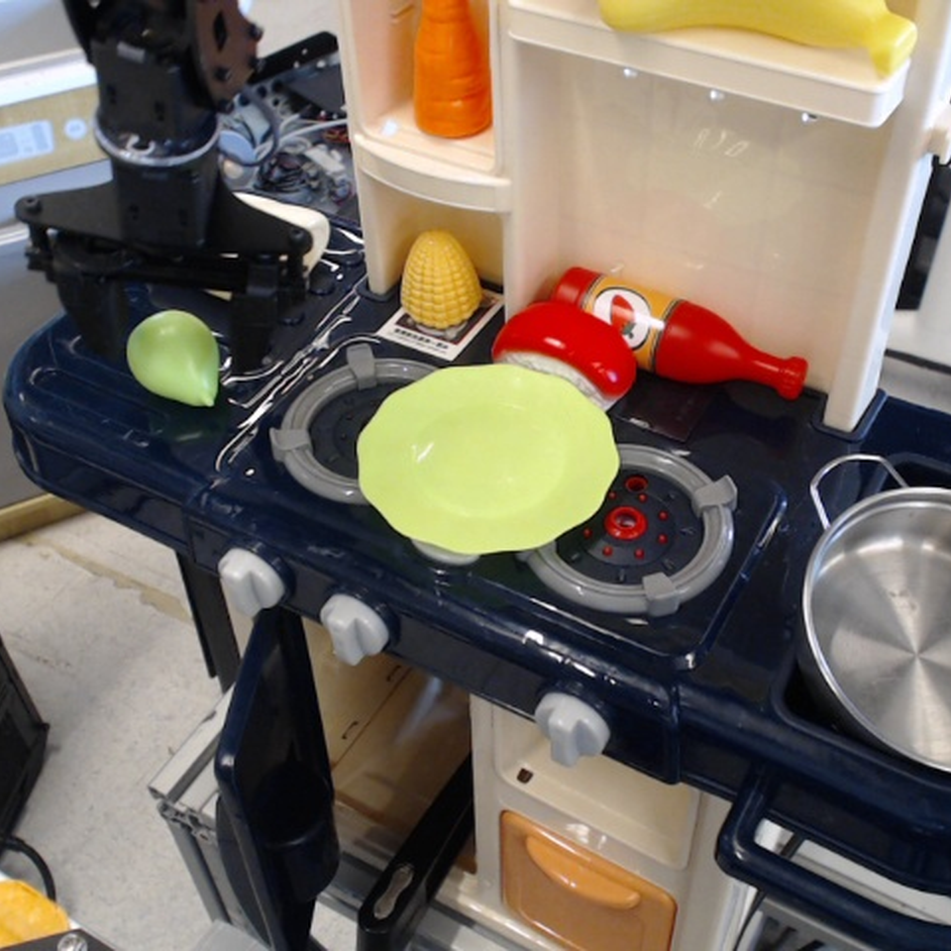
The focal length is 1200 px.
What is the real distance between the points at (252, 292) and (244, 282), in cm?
0.7
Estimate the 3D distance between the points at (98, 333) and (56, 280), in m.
0.030
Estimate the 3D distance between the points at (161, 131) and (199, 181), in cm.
2.5
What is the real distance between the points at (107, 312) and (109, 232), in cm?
5.3
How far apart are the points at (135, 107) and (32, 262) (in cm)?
9.3
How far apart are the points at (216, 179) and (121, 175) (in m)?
0.053
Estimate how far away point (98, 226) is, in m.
0.428
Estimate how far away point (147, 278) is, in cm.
45.2
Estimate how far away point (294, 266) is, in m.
0.451
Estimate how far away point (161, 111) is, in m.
0.381
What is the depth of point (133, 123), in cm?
38.8
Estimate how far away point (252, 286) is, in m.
0.446
